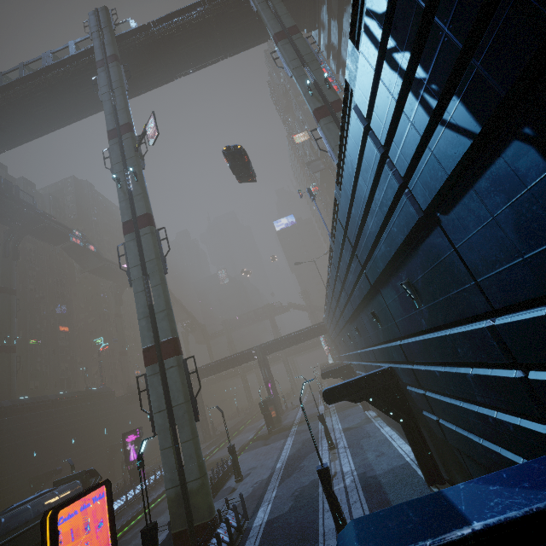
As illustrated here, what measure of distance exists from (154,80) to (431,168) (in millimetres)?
37567

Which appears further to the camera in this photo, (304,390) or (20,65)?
(304,390)

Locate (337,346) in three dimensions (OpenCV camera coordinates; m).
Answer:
(9.79, 11.22, 41.50)

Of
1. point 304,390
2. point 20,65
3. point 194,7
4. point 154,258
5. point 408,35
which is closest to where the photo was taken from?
point 408,35

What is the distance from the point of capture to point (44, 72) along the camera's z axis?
28.4 m

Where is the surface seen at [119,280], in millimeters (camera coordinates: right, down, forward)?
(-36321, 1720, 64750)

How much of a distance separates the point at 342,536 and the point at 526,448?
213 inches

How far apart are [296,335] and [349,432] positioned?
1000 inches

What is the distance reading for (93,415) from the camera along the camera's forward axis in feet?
140

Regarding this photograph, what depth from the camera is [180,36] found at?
28781mm

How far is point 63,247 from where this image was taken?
52938 mm

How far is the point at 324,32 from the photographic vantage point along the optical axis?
33406 mm

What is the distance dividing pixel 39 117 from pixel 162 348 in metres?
33.9

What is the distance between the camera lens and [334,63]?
1330 inches

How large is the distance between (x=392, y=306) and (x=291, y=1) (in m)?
35.7

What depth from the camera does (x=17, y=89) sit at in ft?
94.1

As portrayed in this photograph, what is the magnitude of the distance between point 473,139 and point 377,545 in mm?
4801

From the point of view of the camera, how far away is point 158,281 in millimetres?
17312

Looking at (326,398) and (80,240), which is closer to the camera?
(326,398)

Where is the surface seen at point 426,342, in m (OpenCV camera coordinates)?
(4.56, 2.07, 8.13)

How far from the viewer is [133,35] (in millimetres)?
28078

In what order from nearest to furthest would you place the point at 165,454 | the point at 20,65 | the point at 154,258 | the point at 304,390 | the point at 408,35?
the point at 408,35 < the point at 165,454 < the point at 154,258 < the point at 20,65 < the point at 304,390
